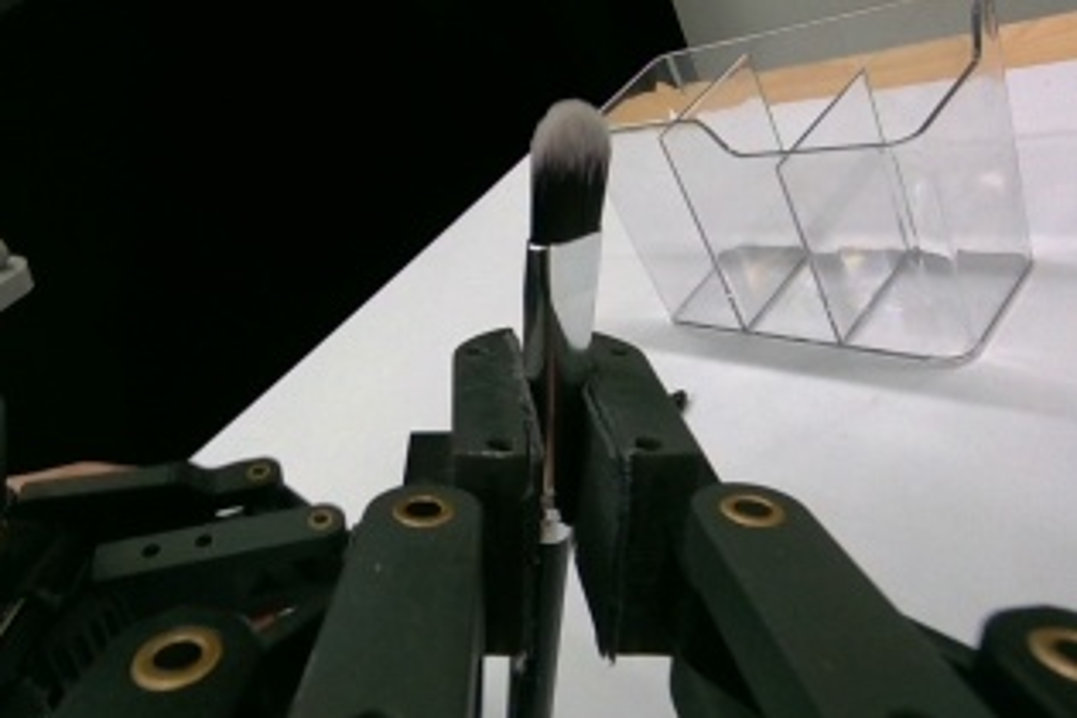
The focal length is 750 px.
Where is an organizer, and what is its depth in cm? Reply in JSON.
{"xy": [849, 179], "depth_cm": 22.0}
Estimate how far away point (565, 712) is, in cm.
22.1
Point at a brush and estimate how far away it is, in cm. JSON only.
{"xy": [565, 223], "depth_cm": 8.4}
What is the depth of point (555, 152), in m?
0.08
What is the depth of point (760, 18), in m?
1.46
